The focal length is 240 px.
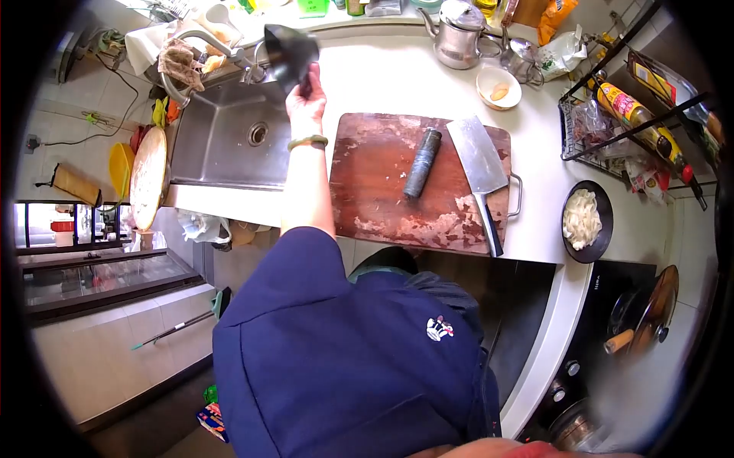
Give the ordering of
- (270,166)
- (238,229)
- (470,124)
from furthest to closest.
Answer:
(238,229), (270,166), (470,124)

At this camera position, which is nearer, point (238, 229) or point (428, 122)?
point (428, 122)

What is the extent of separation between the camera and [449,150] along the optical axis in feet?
1.52

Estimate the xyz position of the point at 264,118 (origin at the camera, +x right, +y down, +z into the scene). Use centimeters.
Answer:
(-45.8, -42.5, 84.3)

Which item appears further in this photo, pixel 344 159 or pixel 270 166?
pixel 270 166

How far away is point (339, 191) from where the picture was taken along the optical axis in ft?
1.67

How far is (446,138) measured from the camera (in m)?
0.47

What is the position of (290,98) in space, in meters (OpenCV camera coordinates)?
(-0.158, -0.229, 0.380)

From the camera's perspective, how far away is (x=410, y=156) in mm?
484

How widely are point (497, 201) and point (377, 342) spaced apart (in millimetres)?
398

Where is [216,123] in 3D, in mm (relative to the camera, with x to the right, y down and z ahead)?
(-771, -477, 892)

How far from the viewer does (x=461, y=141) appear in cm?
45.4

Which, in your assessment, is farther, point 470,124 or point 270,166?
point 270,166

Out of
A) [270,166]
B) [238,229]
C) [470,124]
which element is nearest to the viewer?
[470,124]

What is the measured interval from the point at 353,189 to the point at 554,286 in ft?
1.93

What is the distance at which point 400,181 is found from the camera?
0.49 metres

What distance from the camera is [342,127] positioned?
0.51 metres

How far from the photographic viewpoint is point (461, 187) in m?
0.46

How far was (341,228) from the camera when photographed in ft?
1.66

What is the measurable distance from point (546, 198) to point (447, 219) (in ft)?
0.89

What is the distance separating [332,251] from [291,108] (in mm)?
274

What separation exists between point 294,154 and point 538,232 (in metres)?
0.55

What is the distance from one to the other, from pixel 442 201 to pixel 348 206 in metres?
0.20
